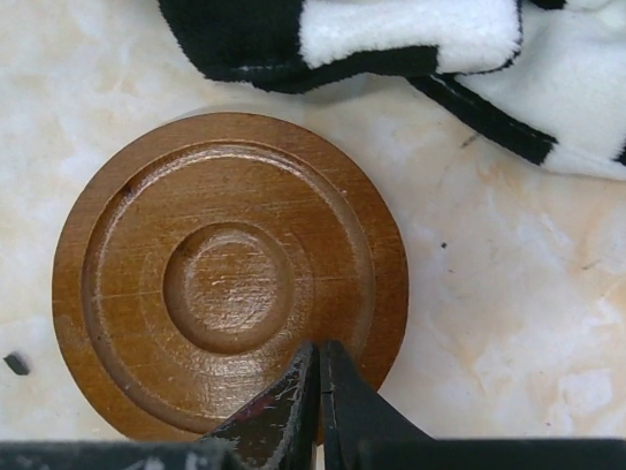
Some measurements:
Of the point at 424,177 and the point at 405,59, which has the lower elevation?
It's the point at 424,177.
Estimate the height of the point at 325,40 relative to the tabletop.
It's 3.5 cm up.
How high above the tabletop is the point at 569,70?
Its height is 2.7 cm.
